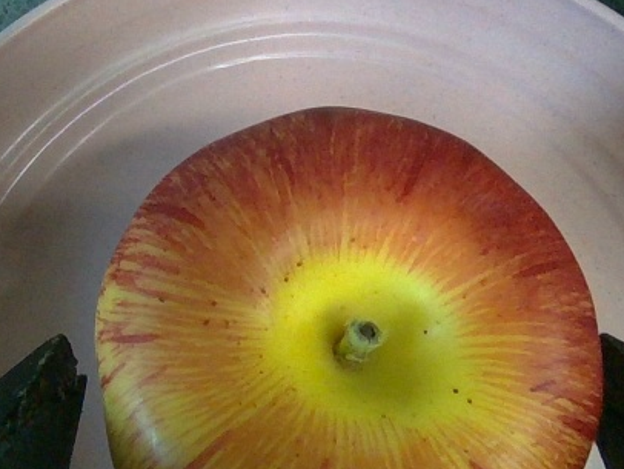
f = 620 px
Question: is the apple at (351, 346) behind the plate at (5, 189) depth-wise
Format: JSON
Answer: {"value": false}

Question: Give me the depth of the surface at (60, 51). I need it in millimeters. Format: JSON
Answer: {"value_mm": 134}

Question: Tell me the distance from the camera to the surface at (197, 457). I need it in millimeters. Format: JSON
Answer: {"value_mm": 72}

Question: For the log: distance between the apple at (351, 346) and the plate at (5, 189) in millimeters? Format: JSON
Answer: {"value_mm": 98}

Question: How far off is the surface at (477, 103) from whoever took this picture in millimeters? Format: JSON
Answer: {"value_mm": 152}

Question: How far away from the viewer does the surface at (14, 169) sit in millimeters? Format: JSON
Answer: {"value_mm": 134}

